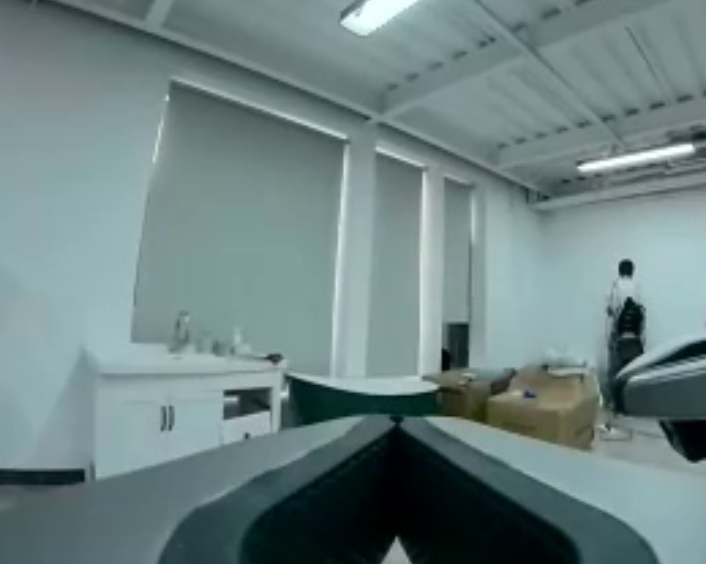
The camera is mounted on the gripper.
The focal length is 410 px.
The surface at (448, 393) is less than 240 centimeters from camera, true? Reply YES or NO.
NO
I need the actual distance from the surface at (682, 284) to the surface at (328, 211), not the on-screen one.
Roughly 402.6 centimeters in a straight line.
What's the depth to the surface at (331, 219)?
About 348.1 centimeters.
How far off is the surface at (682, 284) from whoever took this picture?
It's 385.9 centimeters away.
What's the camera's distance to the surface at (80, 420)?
224.6 centimeters or so.
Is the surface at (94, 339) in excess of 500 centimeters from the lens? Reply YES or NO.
NO
